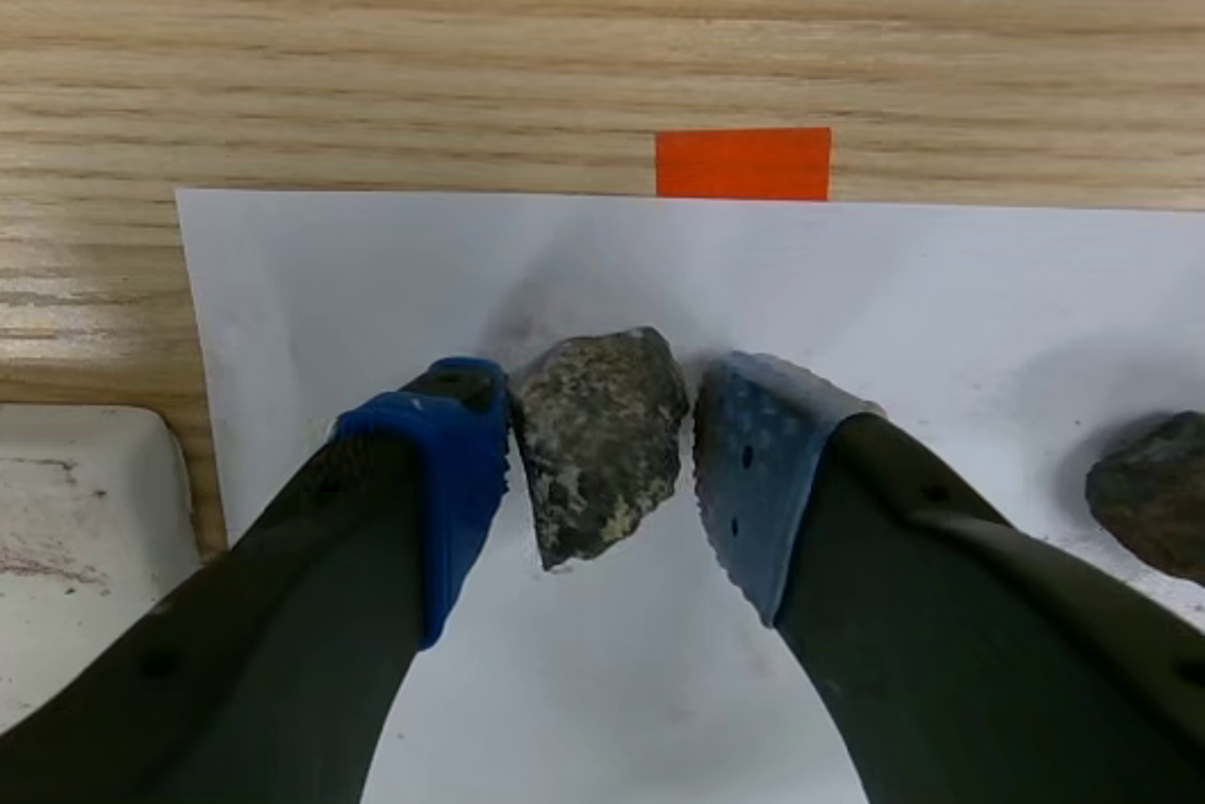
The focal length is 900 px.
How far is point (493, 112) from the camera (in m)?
0.105
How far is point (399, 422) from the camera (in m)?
0.110
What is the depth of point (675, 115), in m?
0.104
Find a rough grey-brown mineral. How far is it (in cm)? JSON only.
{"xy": [597, 406], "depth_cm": 12.3}
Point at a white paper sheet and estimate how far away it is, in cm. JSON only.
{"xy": [607, 752], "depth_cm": 15.0}
